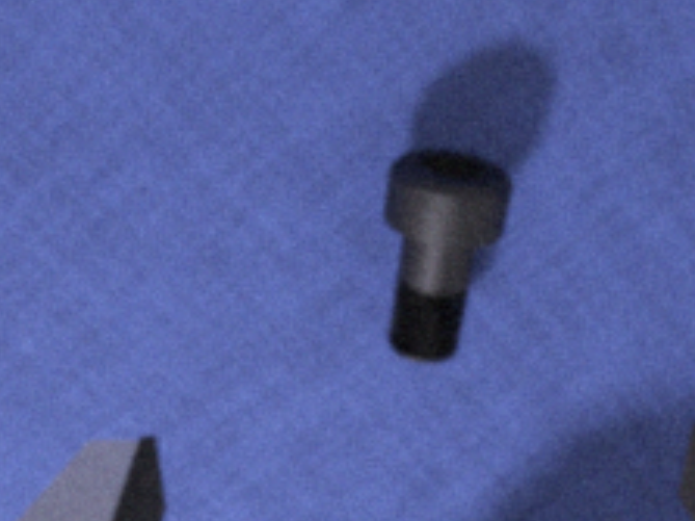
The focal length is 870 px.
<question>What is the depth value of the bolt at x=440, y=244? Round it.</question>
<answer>7 inches.</answer>
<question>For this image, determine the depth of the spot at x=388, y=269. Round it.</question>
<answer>8 inches.</answer>
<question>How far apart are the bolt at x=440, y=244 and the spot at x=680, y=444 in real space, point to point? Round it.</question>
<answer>4 inches.</answer>
